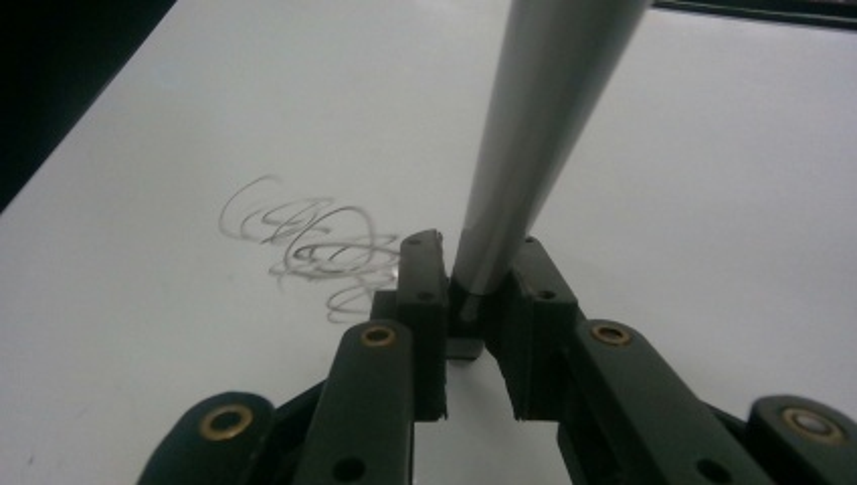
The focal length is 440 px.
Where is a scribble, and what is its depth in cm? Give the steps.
Pixel: (334, 247)
Endpoints: (279, 281), (339, 207)
Size in pixels = √((339 − 279)² + (281 − 207)²) = 95 px
Real size ≈ 3.3 cm
Distance = focal length × real size / size in pixels = 440 × 3.3 / 95 = 15.3 cm
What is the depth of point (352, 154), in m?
0.165
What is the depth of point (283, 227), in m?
0.162
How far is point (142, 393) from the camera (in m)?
0.154
